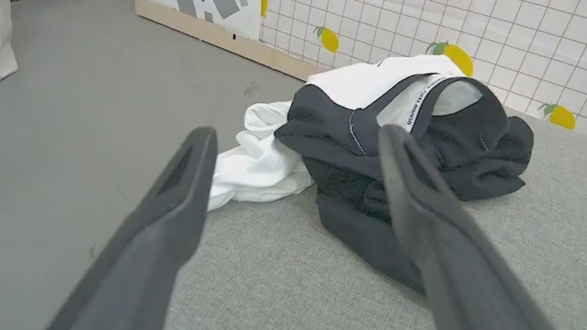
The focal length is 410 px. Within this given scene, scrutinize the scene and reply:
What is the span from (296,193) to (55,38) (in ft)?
4.338

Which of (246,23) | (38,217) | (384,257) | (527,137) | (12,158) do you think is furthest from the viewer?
(246,23)

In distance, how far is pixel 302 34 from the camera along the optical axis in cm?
115.9

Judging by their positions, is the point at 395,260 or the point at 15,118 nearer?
the point at 395,260

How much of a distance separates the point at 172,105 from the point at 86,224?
417 millimetres

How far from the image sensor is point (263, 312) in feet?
0.851

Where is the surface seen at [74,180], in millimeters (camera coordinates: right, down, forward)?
(-453, 32, 843)

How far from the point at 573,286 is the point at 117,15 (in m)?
1.614

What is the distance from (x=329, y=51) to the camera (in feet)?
3.750

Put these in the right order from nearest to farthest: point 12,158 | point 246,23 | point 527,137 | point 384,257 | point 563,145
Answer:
1. point 384,257
2. point 527,137
3. point 563,145
4. point 12,158
5. point 246,23

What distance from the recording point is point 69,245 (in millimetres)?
732

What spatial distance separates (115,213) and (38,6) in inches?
46.51

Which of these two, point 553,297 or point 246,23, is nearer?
point 553,297

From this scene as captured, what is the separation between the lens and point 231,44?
1309mm

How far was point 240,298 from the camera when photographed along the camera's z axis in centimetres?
26.6

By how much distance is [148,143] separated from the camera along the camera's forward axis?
37.82 inches

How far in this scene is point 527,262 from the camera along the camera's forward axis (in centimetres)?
30.0

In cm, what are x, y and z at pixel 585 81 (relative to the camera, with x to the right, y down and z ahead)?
(62.3, -17.7, 87.2)

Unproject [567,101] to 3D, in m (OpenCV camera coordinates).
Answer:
(0.604, -0.140, 0.910)

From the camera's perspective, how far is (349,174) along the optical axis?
1.000 ft

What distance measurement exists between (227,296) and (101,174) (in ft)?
2.317

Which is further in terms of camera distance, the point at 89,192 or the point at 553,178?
the point at 89,192

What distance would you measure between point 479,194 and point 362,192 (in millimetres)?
105
